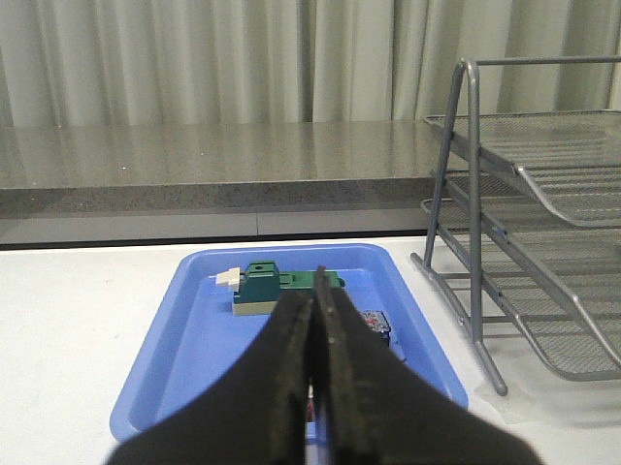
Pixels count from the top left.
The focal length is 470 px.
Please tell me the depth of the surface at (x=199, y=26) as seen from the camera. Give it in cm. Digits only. 114.1
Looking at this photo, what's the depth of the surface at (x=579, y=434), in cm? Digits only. 36.2
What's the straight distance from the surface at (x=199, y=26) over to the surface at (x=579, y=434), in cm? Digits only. 109.5
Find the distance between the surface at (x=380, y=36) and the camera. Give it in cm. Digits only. 113.9
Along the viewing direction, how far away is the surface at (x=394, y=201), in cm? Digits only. 72.2
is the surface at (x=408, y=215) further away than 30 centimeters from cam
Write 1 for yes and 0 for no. 1
